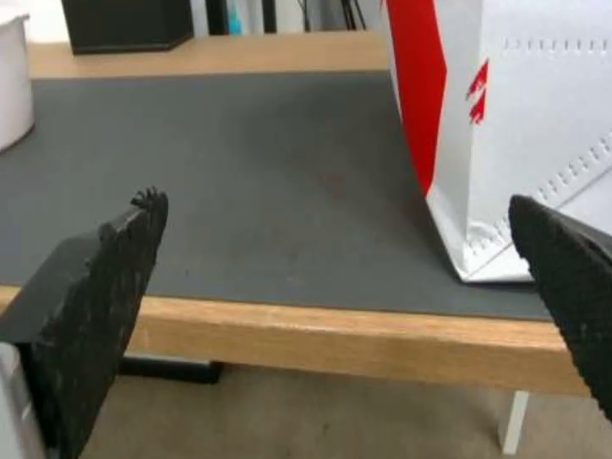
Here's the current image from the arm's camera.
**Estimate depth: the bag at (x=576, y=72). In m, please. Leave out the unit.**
0.198

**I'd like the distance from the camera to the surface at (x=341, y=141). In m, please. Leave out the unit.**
0.413

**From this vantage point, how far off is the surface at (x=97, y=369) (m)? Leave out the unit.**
0.093

